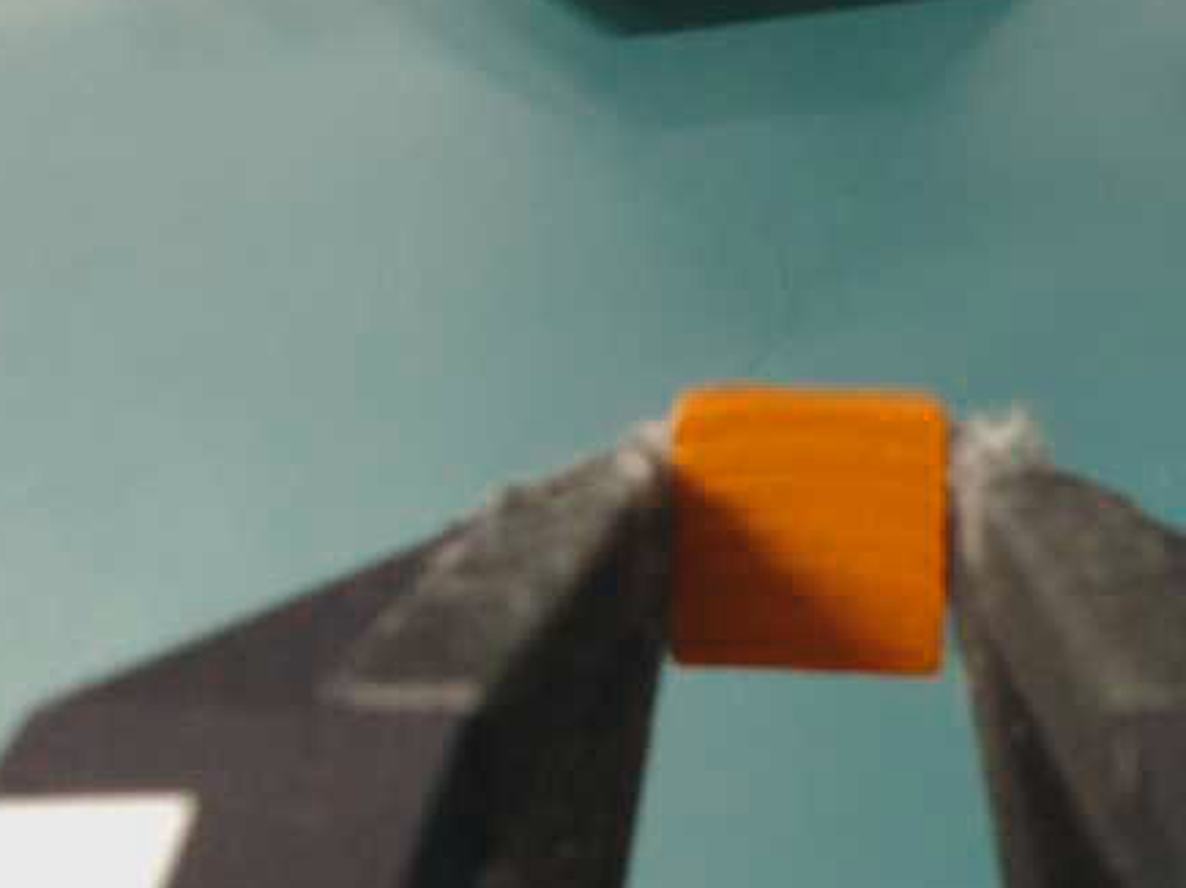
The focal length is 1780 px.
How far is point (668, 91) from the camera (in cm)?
34.4
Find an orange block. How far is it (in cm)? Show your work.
Location: (810, 493)
Endpoints: (803, 667), (814, 391)
Apparent size = sqrt((814 - 803)^2 + (667 - 391)^2) = 276 px
Physical size ≈ 2.3 cm
Distance from the camera = focal length * physical size / apparent size = 1780 * 2.3 / 276 = 14.8 cm
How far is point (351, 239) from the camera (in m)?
0.334
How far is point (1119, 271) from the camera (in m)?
0.319
